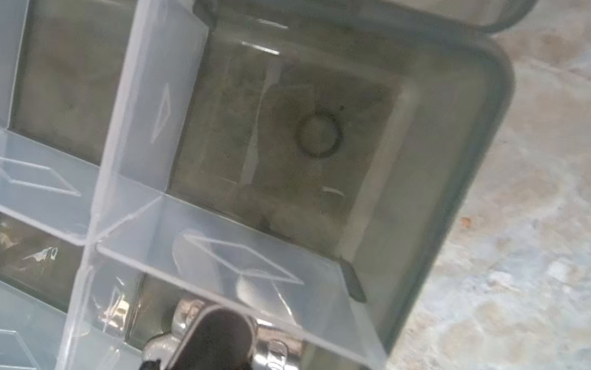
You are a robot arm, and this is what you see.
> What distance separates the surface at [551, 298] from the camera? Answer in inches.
approx. 5.8 in
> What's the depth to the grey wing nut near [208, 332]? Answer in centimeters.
approx. 8.7 cm
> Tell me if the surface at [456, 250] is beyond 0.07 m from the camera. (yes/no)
yes
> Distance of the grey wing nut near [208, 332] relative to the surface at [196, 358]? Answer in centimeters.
approx. 0.6 cm
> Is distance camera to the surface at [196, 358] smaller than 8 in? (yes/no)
yes
